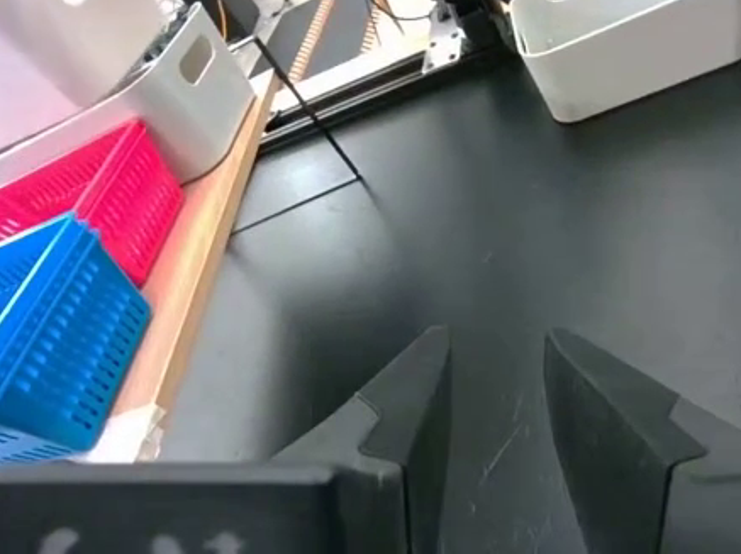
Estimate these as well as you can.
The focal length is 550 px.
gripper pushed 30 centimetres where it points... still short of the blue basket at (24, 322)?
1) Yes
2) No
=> 2
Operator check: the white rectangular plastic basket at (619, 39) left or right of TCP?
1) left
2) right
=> 2
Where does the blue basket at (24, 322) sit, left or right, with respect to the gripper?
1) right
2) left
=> 2
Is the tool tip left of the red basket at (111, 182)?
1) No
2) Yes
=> 1
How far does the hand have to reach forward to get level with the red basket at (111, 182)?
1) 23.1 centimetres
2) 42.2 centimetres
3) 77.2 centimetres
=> 1
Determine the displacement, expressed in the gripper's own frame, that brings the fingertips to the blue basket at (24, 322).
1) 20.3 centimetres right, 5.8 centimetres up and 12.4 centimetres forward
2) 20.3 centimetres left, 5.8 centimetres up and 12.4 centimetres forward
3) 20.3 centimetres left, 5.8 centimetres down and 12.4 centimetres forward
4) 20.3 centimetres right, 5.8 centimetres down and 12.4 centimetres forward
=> 3
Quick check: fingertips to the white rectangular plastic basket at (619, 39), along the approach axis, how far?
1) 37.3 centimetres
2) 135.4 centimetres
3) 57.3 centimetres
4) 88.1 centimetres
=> 1
